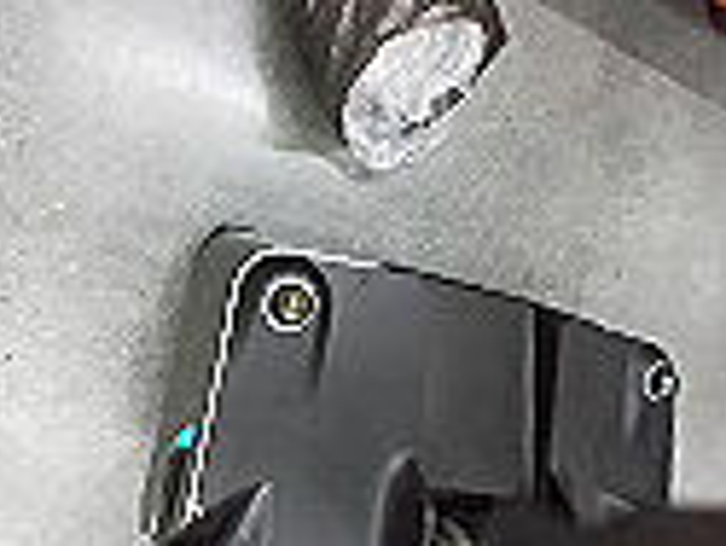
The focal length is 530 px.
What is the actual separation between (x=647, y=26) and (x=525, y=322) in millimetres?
849

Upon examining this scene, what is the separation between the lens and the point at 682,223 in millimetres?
1237

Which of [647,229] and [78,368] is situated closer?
[78,368]

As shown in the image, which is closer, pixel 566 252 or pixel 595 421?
pixel 595 421

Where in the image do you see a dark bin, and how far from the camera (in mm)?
[333, 37], 665 mm

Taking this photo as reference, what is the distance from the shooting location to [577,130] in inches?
42.92

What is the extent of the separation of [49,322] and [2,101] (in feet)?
0.964

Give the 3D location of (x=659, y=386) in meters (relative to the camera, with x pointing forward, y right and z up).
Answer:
(0.739, 0.405, -0.156)

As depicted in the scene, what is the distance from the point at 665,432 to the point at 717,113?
2.951 ft

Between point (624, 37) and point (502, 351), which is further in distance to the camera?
point (624, 37)

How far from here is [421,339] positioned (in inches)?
23.09

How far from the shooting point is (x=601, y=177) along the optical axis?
3.680 feet

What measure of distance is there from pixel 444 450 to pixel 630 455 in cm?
28.0

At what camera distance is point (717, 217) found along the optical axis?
1.293 m

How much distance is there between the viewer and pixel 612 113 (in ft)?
3.709

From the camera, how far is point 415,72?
74.5cm

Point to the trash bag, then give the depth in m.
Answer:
[421,90], 0.779 m

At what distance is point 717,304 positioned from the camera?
1304mm

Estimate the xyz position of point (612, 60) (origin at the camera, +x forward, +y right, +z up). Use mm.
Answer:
(1126, 522, 445)
